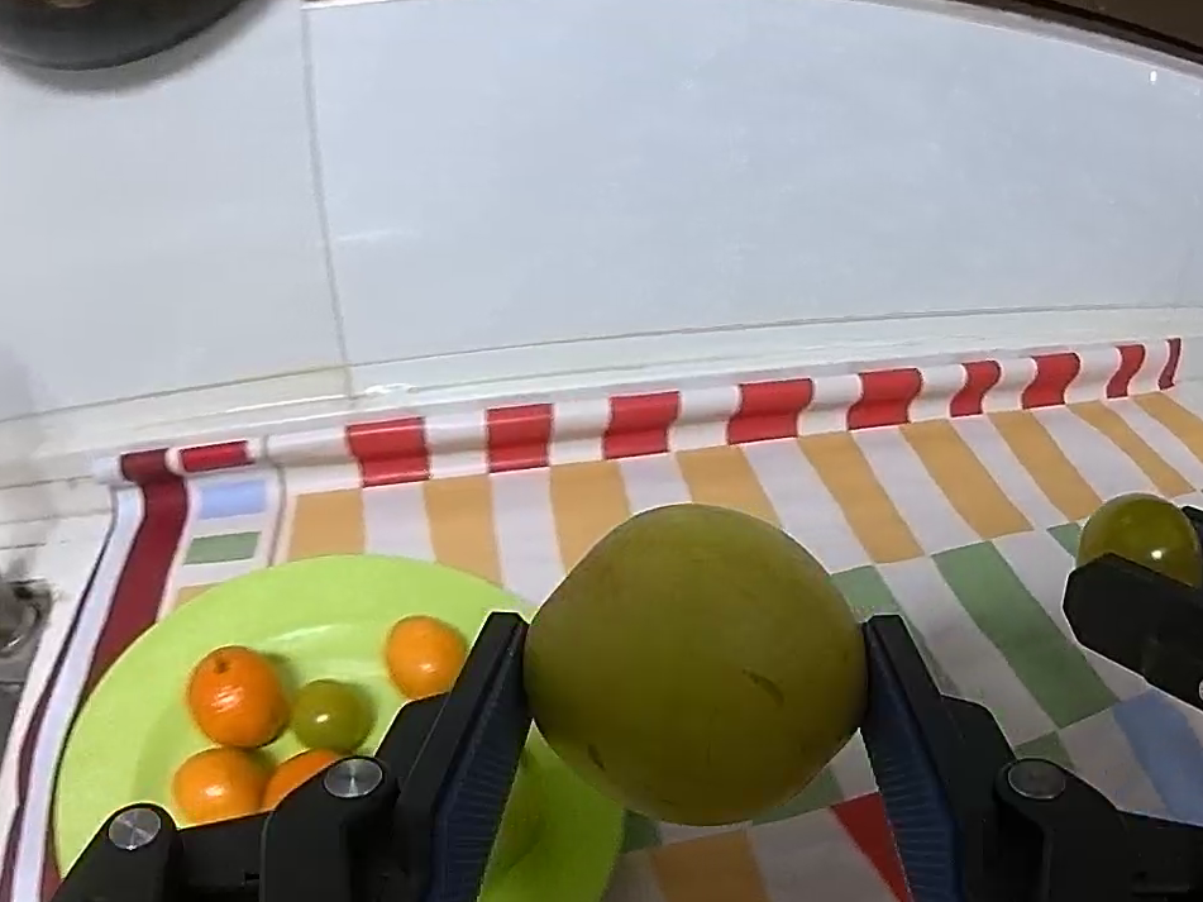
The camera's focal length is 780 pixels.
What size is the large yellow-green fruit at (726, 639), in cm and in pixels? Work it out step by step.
Actual size ≈ 4.5 cm
Edges: (586, 781), (811, 555)
Size in pixels = √((811 − 586)² + (781 − 555)²) = 319 px
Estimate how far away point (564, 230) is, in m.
0.37
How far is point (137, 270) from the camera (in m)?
0.31
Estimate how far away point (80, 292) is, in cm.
30.4
